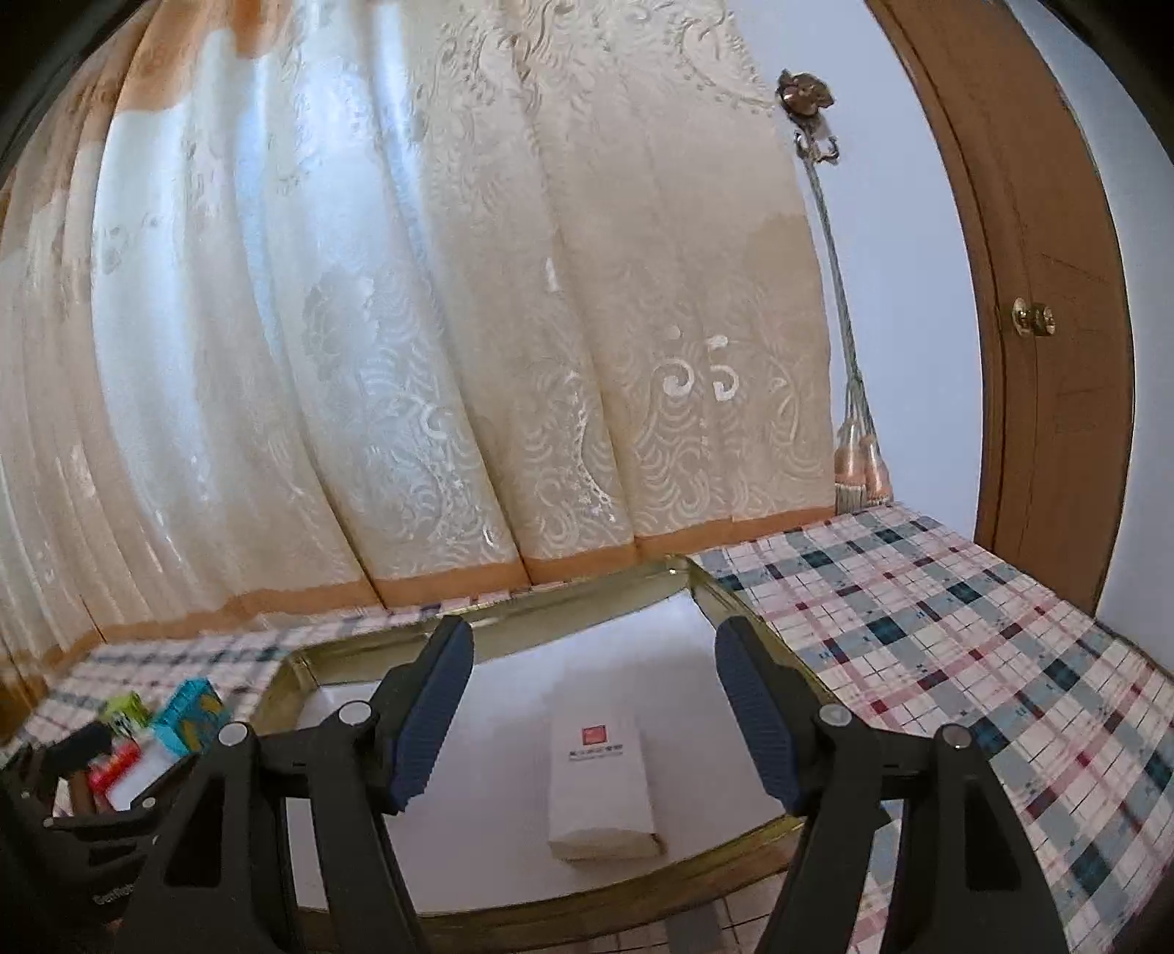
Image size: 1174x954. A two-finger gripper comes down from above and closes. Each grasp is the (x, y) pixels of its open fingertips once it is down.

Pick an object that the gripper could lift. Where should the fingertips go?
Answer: [[536, 800], [671, 782]]

